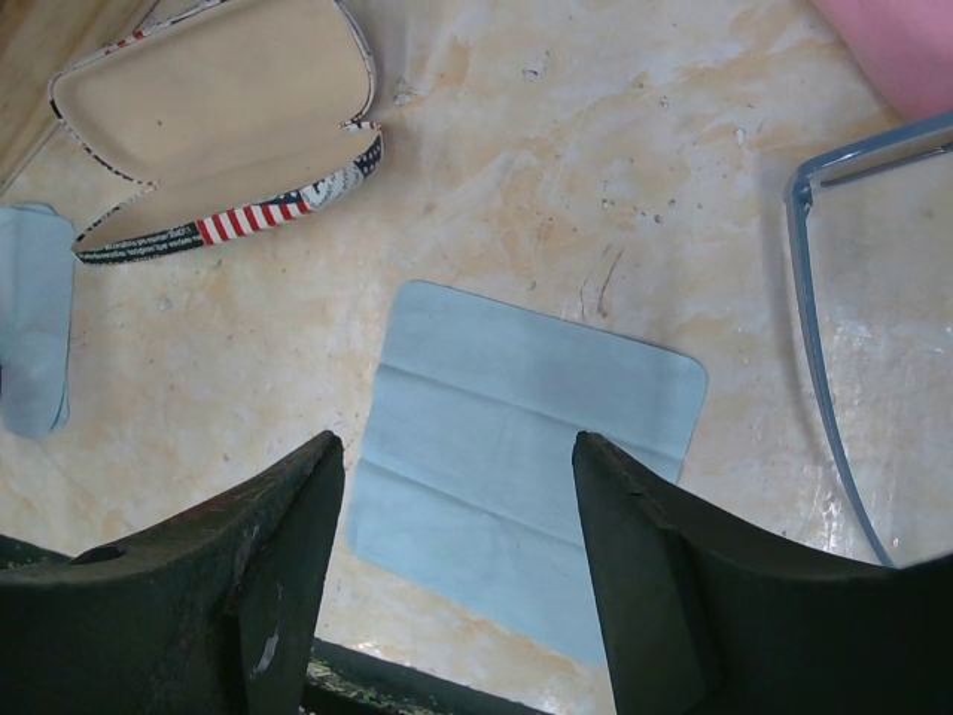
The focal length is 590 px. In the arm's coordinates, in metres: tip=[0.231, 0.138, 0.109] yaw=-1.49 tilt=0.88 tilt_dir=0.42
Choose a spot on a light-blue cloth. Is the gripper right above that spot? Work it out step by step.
Light-blue cloth: at (487, 386)
Spot straight below the gripper: (552, 398)
Gap right in the image ≈ -0.029 m
Gap up in the image ≈ 0.004 m
Image right, in the arm's axes = (cos(yaw), sin(yaw)) = (cos(-1.49), sin(-1.49)) = (0.081, -0.997)
Image up, in the arm's axes = (-sin(yaw), cos(yaw)) = (0.997, 0.081)
Move = gap right * image right + gap up * image up = -0.029 * (0.081, -0.997) + 0.004 * (0.997, 0.081) = (0.002, 0.029) m
New position = tip + move = (0.231, 0.138) + (0.002, 0.029) = (0.233, 0.167) m
Length of the move = sqrt(0.002^2 + 0.029^2) = 0.029 m
Lined up (within 0.02 m)? 0.029 >= 0.02, so no
